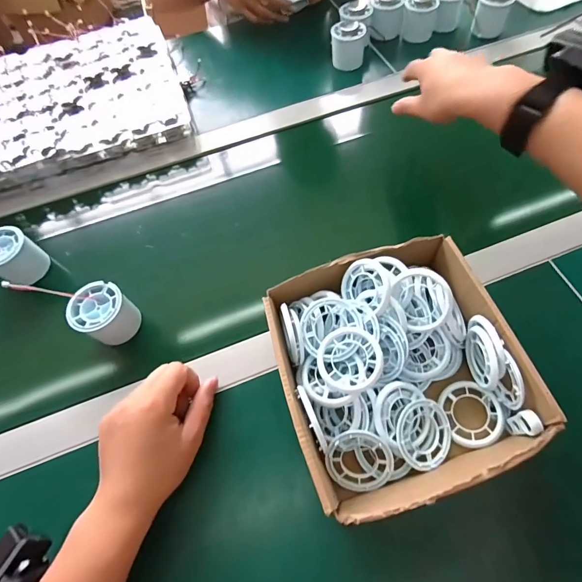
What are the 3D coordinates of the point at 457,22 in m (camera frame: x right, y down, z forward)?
(0.295, -0.477, 0.611)

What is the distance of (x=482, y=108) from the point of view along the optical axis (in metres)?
0.324

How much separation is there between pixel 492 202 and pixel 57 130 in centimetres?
94.8

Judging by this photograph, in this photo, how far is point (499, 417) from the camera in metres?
0.327

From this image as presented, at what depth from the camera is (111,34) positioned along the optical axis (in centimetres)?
60.5

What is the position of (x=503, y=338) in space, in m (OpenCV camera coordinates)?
(0.183, 0.041, 0.305)

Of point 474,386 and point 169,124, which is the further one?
point 169,124

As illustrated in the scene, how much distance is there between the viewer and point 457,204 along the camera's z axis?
3.193 feet

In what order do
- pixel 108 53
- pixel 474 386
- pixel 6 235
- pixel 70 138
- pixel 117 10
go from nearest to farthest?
pixel 474 386, pixel 6 235, pixel 70 138, pixel 108 53, pixel 117 10

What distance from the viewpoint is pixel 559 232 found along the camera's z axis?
393 millimetres

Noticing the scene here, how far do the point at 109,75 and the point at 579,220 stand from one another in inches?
26.30

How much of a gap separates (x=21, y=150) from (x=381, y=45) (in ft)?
1.958

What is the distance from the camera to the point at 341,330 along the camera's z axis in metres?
0.333

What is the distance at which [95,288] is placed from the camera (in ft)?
1.286

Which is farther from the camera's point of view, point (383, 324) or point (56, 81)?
point (56, 81)

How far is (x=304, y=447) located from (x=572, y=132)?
0.331 meters

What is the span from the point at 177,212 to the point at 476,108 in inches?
20.03

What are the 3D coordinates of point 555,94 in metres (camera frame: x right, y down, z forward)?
(0.222, -0.164, 0.287)

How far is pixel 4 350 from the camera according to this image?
4.560 feet

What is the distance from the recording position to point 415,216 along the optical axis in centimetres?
105.7

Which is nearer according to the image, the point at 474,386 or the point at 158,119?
the point at 474,386

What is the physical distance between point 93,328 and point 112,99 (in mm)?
364

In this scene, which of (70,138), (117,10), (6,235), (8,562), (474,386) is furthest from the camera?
(117,10)
